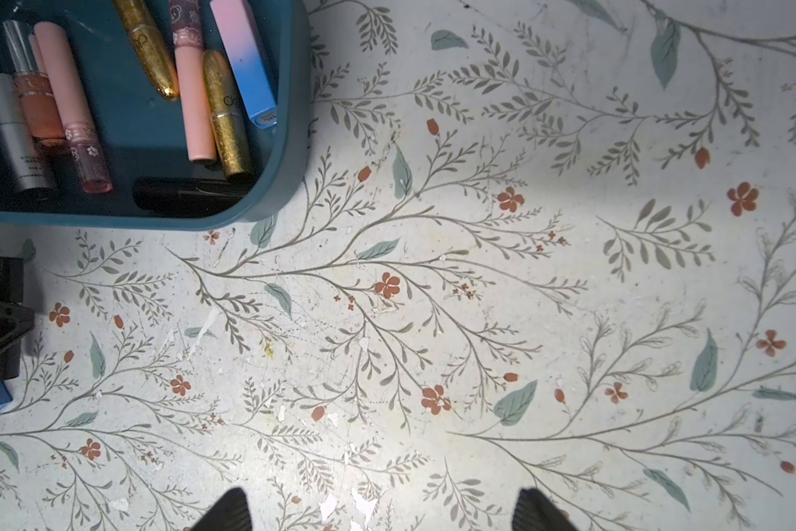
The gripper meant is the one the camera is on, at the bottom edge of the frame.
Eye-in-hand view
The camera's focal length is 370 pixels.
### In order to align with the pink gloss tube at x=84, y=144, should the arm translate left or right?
Left.

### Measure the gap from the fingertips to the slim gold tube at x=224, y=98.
Around 23.1 centimeters.

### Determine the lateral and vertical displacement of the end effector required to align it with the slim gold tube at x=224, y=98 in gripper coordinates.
10.1 centimeters left, 8.8 centimeters up.

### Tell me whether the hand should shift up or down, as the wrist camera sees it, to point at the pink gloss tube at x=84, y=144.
Up.

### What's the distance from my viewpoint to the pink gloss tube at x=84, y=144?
Around 24.1 centimeters.

